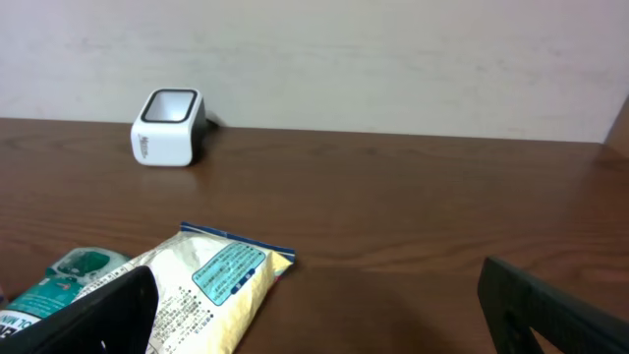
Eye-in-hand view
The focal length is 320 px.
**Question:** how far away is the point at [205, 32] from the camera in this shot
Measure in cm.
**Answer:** ~52.2 cm

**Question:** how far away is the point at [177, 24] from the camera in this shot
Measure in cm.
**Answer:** ~51.6 cm

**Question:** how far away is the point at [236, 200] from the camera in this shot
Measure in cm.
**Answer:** ~41.3 cm

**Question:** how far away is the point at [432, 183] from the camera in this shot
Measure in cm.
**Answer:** ~46.8 cm

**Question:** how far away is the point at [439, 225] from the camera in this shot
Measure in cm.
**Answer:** ~38.6 cm

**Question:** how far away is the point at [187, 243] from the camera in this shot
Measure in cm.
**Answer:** ~27.0 cm

